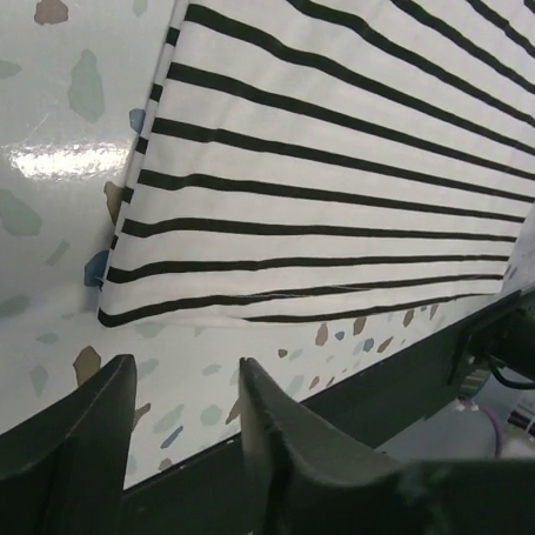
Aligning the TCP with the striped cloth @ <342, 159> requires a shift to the right.
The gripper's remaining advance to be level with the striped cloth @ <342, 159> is 12 cm.
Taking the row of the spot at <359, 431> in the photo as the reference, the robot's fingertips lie above it.
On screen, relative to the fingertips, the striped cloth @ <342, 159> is higher.
